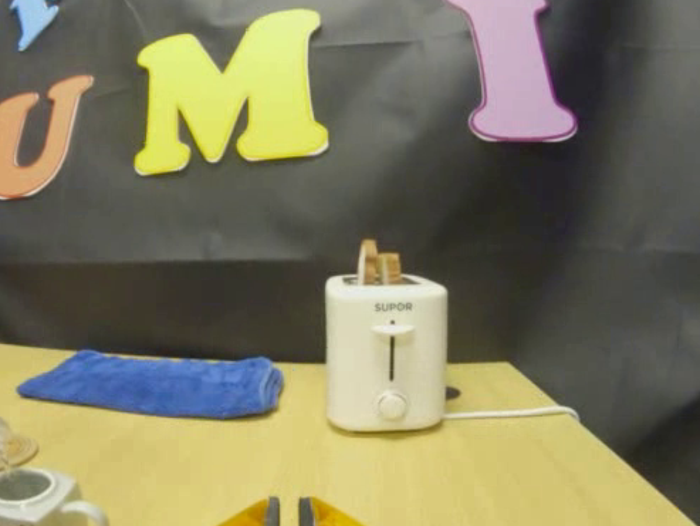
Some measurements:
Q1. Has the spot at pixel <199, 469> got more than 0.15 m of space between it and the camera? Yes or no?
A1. Yes.

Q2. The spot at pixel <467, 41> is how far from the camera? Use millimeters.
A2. Around 587 mm.

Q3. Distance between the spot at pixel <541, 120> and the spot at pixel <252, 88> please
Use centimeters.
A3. Around 45.1 cm.

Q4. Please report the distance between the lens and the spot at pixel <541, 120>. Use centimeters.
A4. Around 55.7 cm.

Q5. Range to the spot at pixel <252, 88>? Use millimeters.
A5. Around 682 mm.

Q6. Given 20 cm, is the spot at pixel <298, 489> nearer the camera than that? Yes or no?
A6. No.

